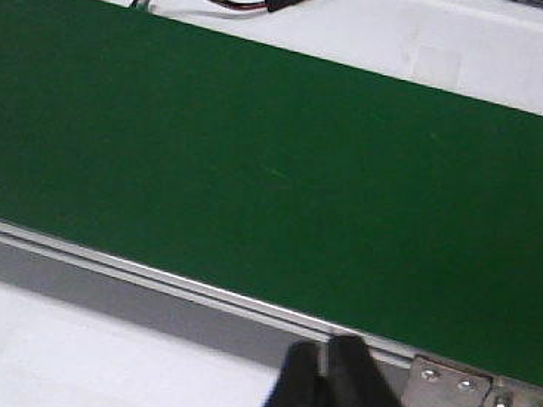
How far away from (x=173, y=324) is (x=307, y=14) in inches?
9.88

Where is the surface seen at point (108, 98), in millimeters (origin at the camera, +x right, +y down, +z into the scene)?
(-84, -54, 383)

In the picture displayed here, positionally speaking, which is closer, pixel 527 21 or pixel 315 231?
pixel 315 231

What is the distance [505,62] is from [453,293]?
23.2 centimetres

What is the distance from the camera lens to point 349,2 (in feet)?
1.725

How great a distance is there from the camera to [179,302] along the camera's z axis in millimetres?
394

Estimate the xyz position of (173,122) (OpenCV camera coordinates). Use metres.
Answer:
(-0.049, -0.041, 0.373)

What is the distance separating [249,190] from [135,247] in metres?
0.059

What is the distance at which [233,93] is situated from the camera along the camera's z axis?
38.4cm

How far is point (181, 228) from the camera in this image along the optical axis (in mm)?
337

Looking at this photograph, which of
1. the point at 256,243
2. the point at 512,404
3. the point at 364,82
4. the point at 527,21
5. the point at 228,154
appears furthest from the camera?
the point at 527,21

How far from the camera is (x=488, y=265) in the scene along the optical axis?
32.3 cm

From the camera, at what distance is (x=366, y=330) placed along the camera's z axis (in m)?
0.307

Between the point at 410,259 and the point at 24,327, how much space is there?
0.667 ft

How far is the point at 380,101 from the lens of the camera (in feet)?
1.241

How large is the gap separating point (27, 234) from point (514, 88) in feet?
1.032

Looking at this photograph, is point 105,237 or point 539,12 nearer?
point 105,237

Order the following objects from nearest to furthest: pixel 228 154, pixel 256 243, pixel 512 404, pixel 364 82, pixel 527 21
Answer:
pixel 512 404 → pixel 256 243 → pixel 228 154 → pixel 364 82 → pixel 527 21

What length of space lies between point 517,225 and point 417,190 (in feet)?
0.161

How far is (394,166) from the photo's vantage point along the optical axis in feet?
1.166

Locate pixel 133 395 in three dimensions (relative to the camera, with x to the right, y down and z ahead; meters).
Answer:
(-0.067, 0.094, 0.366)

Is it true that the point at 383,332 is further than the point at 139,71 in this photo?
No

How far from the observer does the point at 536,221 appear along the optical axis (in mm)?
336
